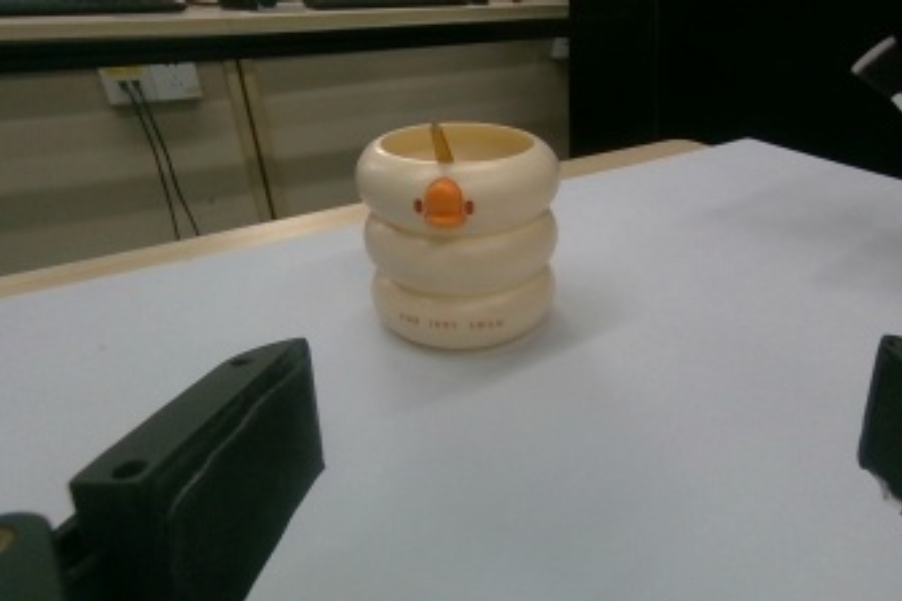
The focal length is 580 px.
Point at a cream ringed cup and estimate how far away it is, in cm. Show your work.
Position in the image: (457, 245)
Edge pixels: (366, 236), (557, 236)
Span in pixels = 557 - 366 = 191 px
Physical span ~ 9.6 cm
Distance from the camera = focal length * physical span / span in pixels = 580 * 9.6 / 191 = 29.2 cm
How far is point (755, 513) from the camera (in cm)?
21.9
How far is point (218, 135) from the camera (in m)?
1.321
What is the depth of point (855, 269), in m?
0.399
